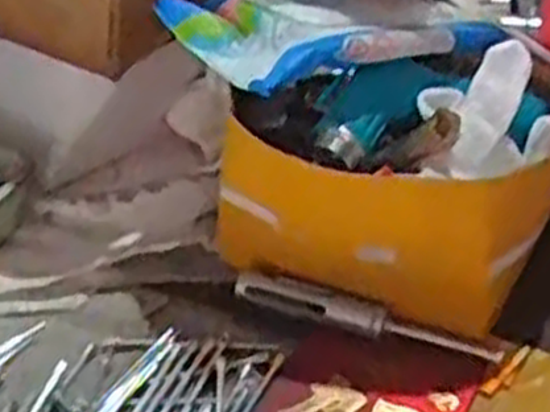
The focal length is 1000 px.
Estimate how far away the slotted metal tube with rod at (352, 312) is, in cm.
49.8
